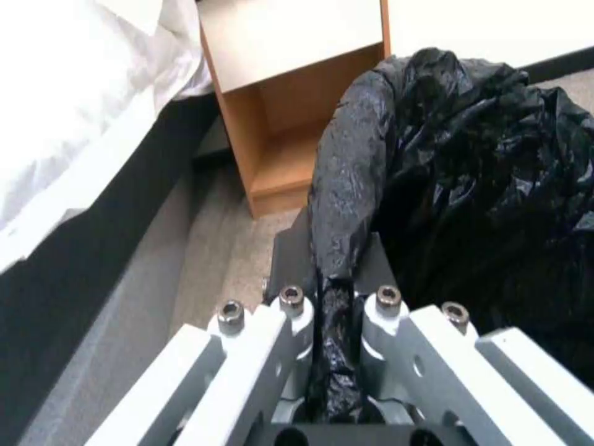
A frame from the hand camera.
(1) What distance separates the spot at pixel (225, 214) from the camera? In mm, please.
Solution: 896 mm, roughly.
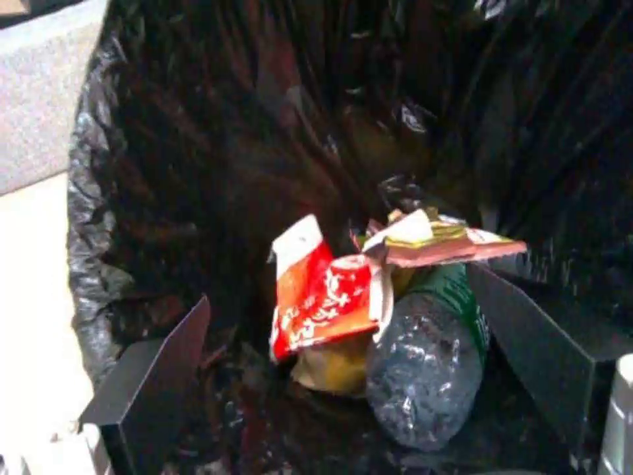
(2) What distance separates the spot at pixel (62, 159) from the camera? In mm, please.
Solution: 566 mm, roughly.
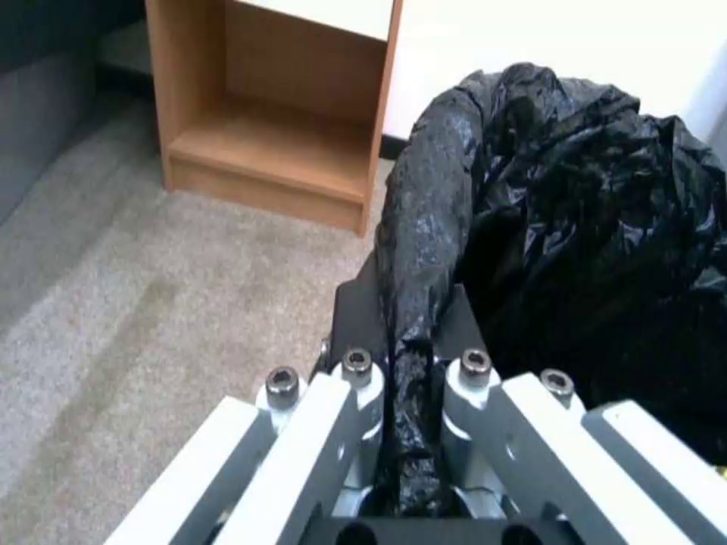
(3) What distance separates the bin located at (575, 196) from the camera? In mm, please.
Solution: 175 mm, roughly.
